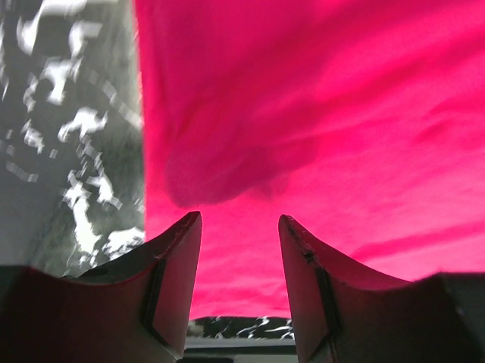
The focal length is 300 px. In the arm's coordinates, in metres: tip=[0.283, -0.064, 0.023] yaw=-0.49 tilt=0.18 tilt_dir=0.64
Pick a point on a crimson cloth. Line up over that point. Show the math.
Crimson cloth: at (332, 113)
Where the gripper would land: (238, 206)
Offset right in the image ≈ 0.039 m
Offset up in the image ≈ 0.054 m
Image right, in the arm's axes = (cos(yaw), sin(yaw)) = (cos(-0.49), sin(-0.49)) = (0.882, -0.471)
Image up, in the arm's axes = (-sin(yaw), cos(yaw)) = (0.471, 0.882)
Move = offset right × image right + offset up × image up = 0.039 × (0.882, -0.471) + 0.054 × (0.471, 0.882) = (0.060, 0.029) m
Target = tip + move = (0.283, -0.064) + (0.060, 0.029) = (0.343, -0.035) m
Length of the move = √(0.060² + 0.029²) = 0.067 m
Lined up before moving (within 0.02 m)? 0.067 ≥ 0.02, so no
